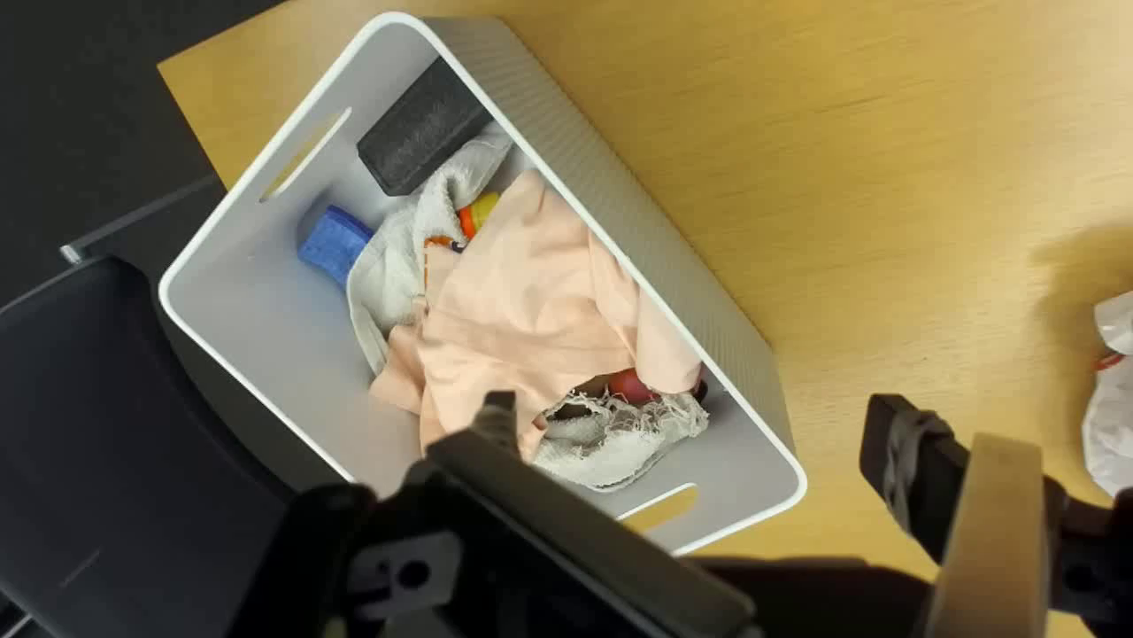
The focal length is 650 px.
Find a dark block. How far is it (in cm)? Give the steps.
Pixel: (424, 128)
Endpoints: (394, 103), (445, 161)
Apparent size = √((445 - 394)² + (161 - 103)²) = 77 px
Physical size ≈ 5.6 cm
Distance = focal length · physical size / apparent size = 650 · 5.6 / 77 = 47.3 cm
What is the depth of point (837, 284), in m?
0.518
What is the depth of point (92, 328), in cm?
70.6
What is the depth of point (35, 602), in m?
0.659
